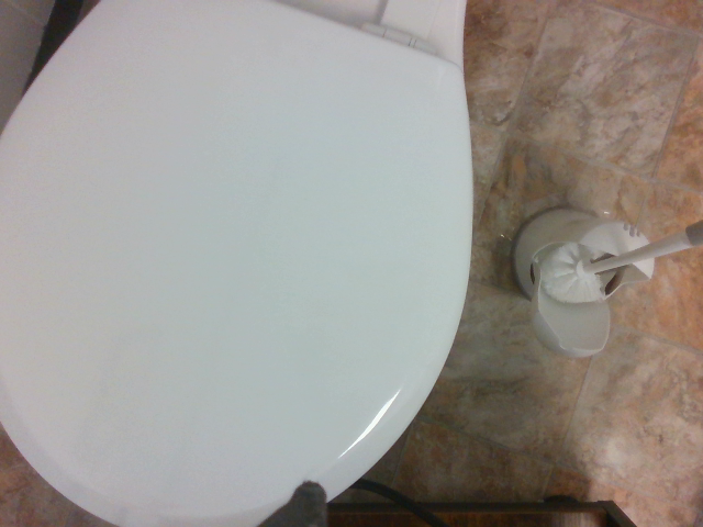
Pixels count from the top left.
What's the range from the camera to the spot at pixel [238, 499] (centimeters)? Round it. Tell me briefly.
The spot at pixel [238, 499] sits 45 cm from the camera.
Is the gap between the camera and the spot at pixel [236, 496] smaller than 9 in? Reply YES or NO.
NO
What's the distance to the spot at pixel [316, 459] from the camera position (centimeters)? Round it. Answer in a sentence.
The estimated depth of the spot at pixel [316, 459] from the camera is 44 cm.
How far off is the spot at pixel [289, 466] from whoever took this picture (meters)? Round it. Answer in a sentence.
Seen from the camera, the spot at pixel [289, 466] lies at a depth of 0.44 m.
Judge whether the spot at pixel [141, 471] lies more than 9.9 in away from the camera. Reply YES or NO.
YES
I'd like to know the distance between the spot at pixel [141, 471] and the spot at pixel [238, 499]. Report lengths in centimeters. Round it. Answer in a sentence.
The actual distance between the spot at pixel [141, 471] and the spot at pixel [238, 499] is close to 7 cm.
